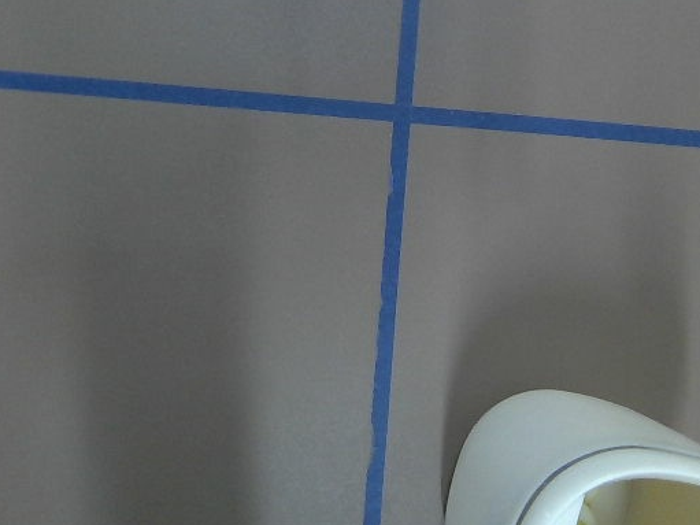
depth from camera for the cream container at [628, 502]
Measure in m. 0.369
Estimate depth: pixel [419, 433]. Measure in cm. 37.3
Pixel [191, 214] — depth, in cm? 36.3
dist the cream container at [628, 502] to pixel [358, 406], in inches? 6.7
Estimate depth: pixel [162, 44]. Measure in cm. 35.8
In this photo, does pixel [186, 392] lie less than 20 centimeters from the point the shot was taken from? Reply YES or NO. NO.
